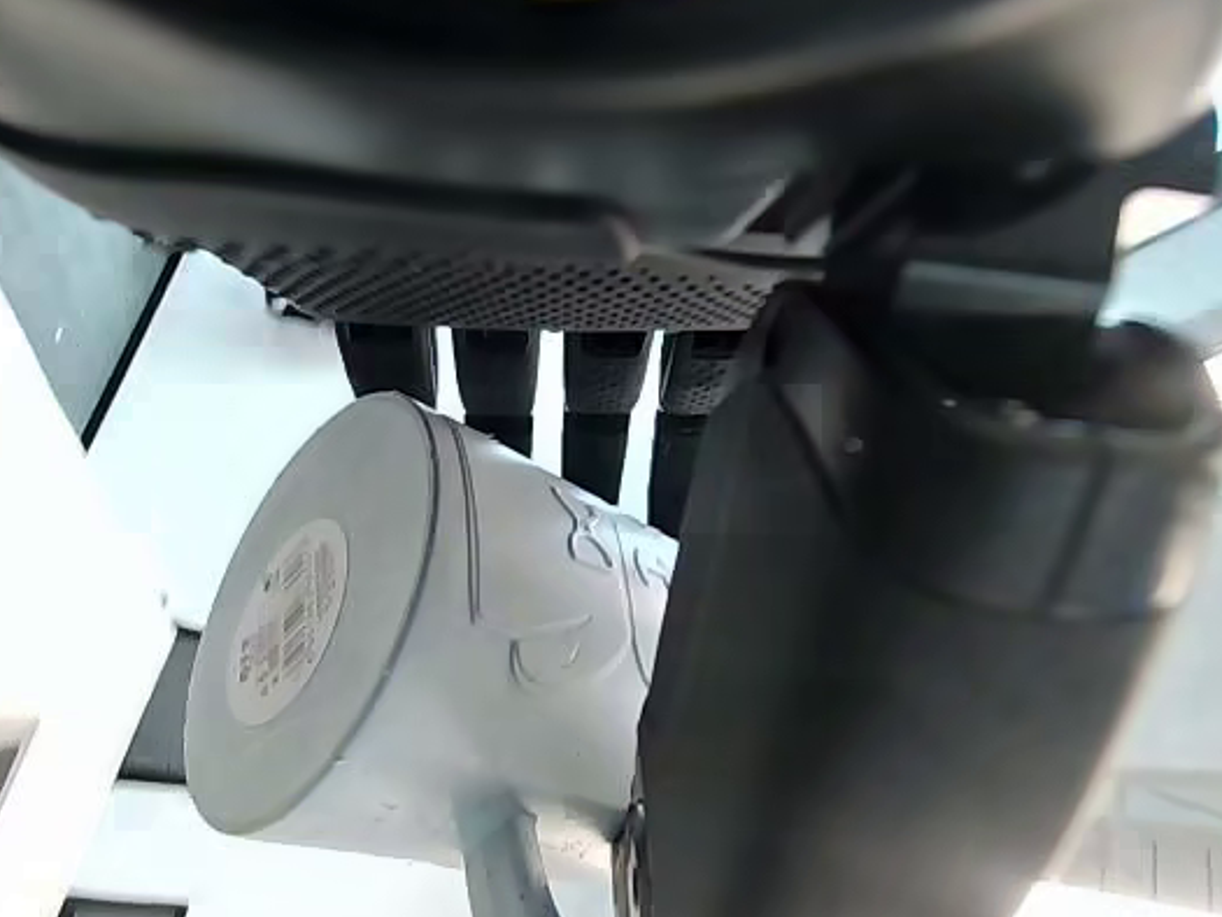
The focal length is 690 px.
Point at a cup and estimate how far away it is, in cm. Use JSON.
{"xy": [422, 671], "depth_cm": 8.2}
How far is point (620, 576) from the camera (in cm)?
10.4
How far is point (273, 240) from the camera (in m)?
0.061
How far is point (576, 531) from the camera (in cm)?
10.4
